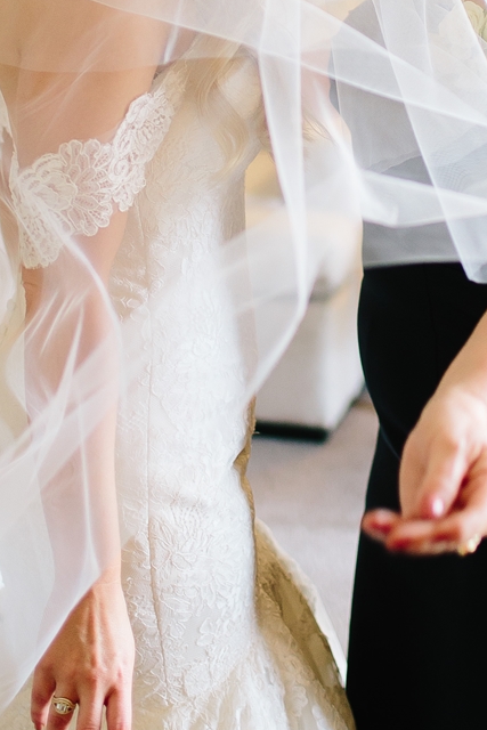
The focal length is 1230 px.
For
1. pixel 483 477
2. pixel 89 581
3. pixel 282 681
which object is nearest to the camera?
pixel 483 477

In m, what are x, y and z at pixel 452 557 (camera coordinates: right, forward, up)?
(0.20, 1.18, -0.18)

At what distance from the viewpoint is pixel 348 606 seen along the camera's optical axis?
2233 mm

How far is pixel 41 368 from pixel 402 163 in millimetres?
331

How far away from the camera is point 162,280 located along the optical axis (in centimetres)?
102

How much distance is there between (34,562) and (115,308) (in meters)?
0.21

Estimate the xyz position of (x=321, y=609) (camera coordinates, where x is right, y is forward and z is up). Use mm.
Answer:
(80, 1289, -245)

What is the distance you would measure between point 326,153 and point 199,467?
0.31m

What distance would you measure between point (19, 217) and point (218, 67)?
196 mm

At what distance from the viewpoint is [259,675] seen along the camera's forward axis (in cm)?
116

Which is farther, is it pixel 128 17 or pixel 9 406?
pixel 9 406

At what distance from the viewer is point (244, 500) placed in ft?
3.85

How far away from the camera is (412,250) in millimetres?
911

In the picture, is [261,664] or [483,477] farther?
[261,664]

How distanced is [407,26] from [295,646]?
607 mm

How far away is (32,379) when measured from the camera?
101 centimetres

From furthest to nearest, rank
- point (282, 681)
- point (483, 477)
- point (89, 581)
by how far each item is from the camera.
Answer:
1. point (282, 681)
2. point (89, 581)
3. point (483, 477)

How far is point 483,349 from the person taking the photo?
87 centimetres

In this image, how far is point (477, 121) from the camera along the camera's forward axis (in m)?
0.92

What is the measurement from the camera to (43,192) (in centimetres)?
95

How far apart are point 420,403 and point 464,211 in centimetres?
31

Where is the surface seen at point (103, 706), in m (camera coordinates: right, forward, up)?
(-0.11, 1.04, -0.27)

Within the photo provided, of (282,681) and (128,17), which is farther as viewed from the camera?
(282,681)
